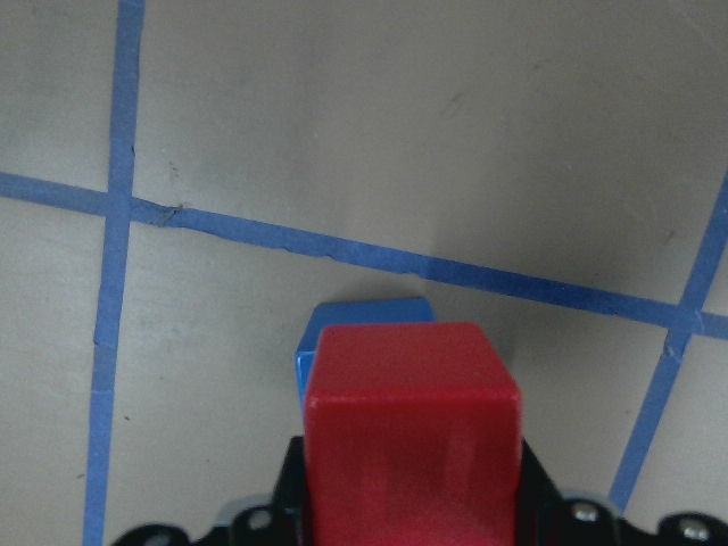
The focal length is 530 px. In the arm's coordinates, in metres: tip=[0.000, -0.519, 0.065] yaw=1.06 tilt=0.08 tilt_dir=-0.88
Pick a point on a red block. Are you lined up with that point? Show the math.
Red block: at (413, 437)
Spot straight below the gripper: (405, 463)
Gap right in the picture ≈ 0.001 m
Gap up in the picture ≈ 0.026 m
Picture right, in the arm's axes = (cos(yaw), sin(yaw)) = (cos(1.06), sin(1.06)) = (0.489, 0.872)
Picture up, in the arm's axes = (-sin(yaw), cos(yaw)) = (-0.872, 0.489)
Move = gap right × picture right + gap up × picture up = 0.001 × (0.489, 0.872) + 0.026 × (-0.872, 0.489) = (-0.022, 0.014) m
New position = tip + move = (0.000, -0.519) + (-0.022, 0.014) = (-0.022, -0.505) m
Length of the move = √((-0.022)² + 0.014²) = 0.026 m
Lined up (within 0.02 m)? 0.026 ≥ 0.02, so no
